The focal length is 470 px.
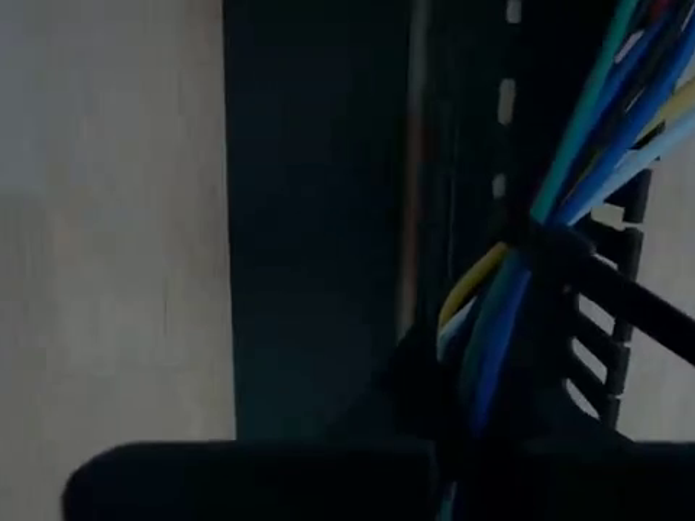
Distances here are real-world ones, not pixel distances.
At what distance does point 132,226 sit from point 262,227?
0.140ft

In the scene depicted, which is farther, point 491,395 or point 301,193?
point 301,193

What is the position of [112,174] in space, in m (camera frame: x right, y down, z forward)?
(-0.072, -0.027, 0.154)

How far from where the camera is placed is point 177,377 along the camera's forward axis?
6.86 inches

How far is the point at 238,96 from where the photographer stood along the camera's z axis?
0.140 metres

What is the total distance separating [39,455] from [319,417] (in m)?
0.108

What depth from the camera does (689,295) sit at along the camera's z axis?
0.154m

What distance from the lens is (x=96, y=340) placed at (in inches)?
6.77

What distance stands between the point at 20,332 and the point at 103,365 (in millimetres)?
29

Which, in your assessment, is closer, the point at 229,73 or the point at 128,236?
the point at 229,73

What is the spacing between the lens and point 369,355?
0.529ft

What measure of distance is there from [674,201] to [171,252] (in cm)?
16.7

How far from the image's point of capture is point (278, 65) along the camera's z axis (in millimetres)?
137

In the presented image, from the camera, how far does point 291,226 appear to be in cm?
15.1

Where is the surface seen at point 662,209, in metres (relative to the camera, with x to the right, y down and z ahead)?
(0.105, -0.017, 0.146)

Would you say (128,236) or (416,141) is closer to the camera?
(416,141)

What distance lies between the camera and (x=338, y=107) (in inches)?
5.49

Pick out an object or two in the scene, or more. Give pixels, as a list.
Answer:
- ziptie (684, 340)
